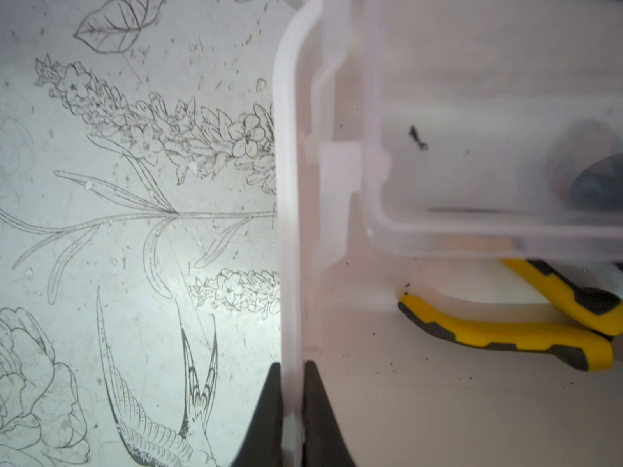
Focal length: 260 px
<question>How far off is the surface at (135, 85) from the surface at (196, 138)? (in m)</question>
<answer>approximately 0.045m</answer>
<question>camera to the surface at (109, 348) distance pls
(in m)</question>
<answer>approximately 0.169m</answer>
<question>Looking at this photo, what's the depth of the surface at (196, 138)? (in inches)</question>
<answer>approximately 5.8in</answer>
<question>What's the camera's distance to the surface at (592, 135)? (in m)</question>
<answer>approximately 0.135m</answer>
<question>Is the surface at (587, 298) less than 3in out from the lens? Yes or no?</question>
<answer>no</answer>
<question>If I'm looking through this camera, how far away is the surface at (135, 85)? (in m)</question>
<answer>approximately 0.144m</answer>
